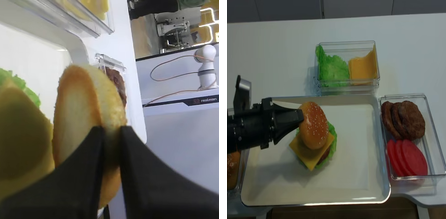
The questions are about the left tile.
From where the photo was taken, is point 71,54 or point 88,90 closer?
point 88,90

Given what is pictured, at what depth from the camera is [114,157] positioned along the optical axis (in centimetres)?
11.4

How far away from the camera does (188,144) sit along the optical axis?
1595 mm

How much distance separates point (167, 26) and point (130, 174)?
602.6cm

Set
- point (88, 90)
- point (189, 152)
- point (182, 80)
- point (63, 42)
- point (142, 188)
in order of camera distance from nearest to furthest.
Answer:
point (142, 188)
point (88, 90)
point (63, 42)
point (182, 80)
point (189, 152)

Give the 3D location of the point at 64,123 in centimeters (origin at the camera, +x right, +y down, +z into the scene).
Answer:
(-3.1, 0.9, 15.7)

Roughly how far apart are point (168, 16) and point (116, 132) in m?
6.052

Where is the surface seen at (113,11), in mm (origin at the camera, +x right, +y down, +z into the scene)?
(12, -262, 587)

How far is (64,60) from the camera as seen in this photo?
316 millimetres

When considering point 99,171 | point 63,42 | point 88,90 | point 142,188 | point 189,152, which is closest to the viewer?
point 142,188

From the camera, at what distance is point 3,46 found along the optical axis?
213 millimetres

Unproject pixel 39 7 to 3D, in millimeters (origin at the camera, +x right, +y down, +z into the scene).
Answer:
(-68, -99, 215)

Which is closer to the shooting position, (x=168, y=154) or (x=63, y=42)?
(x=63, y=42)

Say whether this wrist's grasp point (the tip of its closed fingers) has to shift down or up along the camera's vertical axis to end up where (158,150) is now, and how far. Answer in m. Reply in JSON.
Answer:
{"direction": "down", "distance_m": 0.276}

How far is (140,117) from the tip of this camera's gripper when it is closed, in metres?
0.592

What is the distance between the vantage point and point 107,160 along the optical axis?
0.113 m

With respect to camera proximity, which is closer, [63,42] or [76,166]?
[76,166]

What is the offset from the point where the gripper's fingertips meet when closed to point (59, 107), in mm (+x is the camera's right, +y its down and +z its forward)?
(-38, -24, 43)

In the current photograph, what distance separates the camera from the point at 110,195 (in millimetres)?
122

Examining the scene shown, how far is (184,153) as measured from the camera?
1607 mm

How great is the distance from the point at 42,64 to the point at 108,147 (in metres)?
0.186

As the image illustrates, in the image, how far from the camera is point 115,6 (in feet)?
2.020

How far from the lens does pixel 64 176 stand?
2.82 inches

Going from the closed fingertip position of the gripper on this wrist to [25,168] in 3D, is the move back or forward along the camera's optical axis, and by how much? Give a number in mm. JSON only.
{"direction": "forward", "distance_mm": 33}

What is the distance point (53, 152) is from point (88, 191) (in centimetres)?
12.2

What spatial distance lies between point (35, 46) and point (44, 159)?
0.470 ft

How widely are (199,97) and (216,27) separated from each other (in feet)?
15.577
